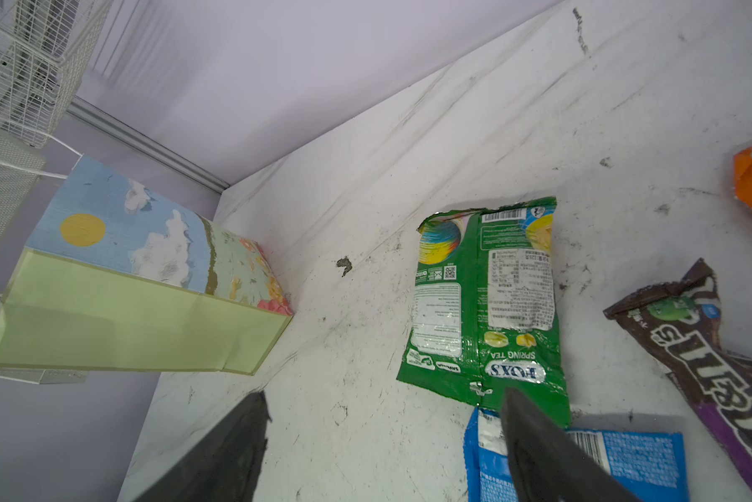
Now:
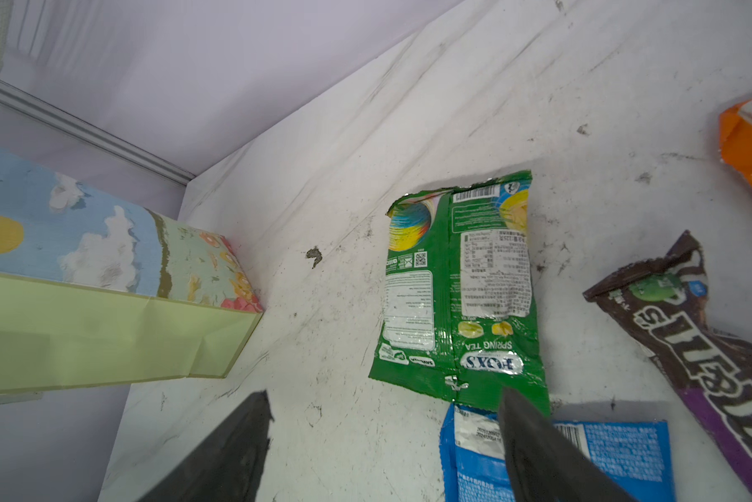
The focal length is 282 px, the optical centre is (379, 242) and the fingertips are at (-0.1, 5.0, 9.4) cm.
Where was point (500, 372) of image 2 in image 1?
[523, 380]
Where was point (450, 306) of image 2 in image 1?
[477, 316]
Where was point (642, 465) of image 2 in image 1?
[658, 472]
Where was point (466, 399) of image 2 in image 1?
[490, 404]
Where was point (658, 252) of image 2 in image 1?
[675, 277]
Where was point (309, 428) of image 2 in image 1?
[335, 426]
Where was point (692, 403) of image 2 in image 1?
[706, 417]
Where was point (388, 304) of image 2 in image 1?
[417, 312]
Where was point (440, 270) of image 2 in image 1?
[468, 283]
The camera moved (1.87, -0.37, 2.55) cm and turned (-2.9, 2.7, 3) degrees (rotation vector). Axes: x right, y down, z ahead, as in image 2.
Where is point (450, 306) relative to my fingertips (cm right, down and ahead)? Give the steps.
Same point in image 1: (477, 316)
Lens distortion: small
Corrected for the turn = (477, 316) rotated by (2.9, -2.7, -3) degrees = (465, 295)
Parallax in x = 465 - 450 = 15 px
Pixels from centre = 465 - 379 = 86 px
Depth = (focal length * move right - pixels from centre * move ahead) / parallax = (282 * 1.87 - 86 * 2.55) / 15 = (527.34 - 219.3) / 15 = 308.04 / 15 = 20.5 cm
Right of the camera ≈ 5.1 cm
Down from the camera ≈ 4.3 cm
Offset = (right, down, depth) - fingertips = (5.1, 4.3, 20.5) - (-0.1, 5.0, 9.4) = (5.2, -0.7, 11.1) cm
Between the fingers? no
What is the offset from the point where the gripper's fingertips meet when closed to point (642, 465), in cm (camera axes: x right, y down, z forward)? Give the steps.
Same point in image 1: (658, 472)
Lens distortion: small
Corrected for the turn = (658, 472) rotated by (2.9, -2.7, -3) degrees = (634, 427)
Parallax in y = 427 - 465 = -38 px
Pixels from centre = 427 - 242 = 185 px
Depth = (focal length * move down - pixels from centre * move ahead) / parallax = (282 * (-0.37) - 185 * 2.55) / (-38) = (-104.34 - 471.75) / (-38) = -576.09 / (-38) = 15.2 cm
Right of the camera ≈ 14.2 cm
Down from the camera ≈ 11.3 cm
Offset = (right, down, depth) - fingertips = (14.2, 11.3, 15.2) - (-0.1, 5.0, 9.4) = (14.3, 6.3, 5.8) cm
Between the fingers? no
